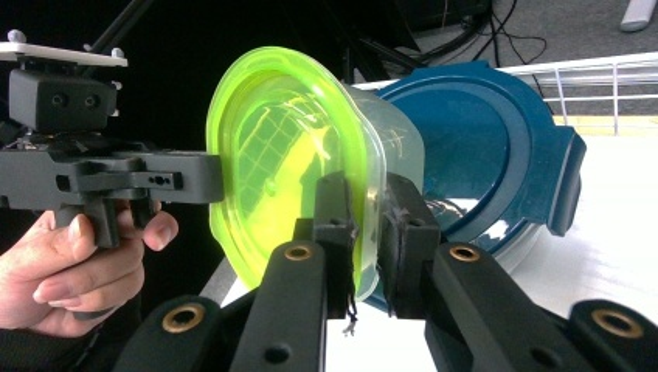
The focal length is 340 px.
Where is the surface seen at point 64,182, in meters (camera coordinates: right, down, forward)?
(-0.131, -0.002, 0.166)

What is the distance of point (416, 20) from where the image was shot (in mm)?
1729

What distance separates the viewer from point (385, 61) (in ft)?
5.449

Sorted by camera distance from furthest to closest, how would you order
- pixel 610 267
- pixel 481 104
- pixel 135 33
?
pixel 135 33 > pixel 610 267 > pixel 481 104

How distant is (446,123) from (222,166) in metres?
0.141

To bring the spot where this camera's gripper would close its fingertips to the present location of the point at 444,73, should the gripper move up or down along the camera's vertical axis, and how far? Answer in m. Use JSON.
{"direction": "up", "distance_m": 0.084}

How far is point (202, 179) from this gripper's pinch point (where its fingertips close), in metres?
0.089

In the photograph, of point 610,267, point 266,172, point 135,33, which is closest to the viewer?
point 266,172

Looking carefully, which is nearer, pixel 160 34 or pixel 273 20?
pixel 160 34

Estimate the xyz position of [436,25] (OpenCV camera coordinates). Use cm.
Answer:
(56.1, -82.9, 172.0)

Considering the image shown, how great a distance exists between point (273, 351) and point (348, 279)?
34 millimetres

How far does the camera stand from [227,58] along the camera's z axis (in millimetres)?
1248

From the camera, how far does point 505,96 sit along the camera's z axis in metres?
0.195

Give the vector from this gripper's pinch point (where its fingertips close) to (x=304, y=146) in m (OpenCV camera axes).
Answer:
(-0.017, -0.023, 0.013)

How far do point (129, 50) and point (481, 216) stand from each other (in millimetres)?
1165

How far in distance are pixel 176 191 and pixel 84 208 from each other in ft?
0.236

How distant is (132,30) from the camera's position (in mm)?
1016

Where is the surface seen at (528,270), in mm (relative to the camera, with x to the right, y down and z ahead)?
(211, 88, 352)

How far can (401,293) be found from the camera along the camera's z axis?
8.0cm

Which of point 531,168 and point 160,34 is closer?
point 531,168

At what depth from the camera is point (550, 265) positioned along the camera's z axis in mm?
343

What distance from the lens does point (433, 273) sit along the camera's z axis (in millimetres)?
72

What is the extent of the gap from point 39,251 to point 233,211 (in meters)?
0.127

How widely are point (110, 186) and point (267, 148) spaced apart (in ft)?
0.279

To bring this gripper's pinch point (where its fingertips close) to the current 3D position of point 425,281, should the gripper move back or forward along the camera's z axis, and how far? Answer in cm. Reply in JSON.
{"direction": "back", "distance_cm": 3.7}

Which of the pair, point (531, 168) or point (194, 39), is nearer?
point (531, 168)

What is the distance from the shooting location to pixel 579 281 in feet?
1.059
